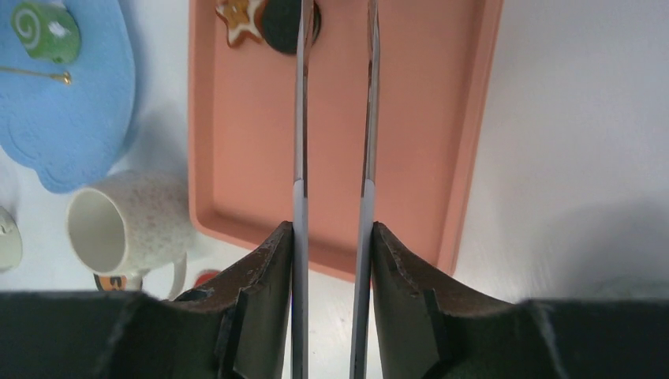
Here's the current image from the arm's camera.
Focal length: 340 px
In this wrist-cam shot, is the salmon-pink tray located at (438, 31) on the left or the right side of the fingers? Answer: right
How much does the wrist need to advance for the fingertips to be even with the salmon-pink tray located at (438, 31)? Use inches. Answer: 6
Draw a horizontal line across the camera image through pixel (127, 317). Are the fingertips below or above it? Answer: above
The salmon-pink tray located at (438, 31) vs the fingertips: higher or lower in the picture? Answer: higher
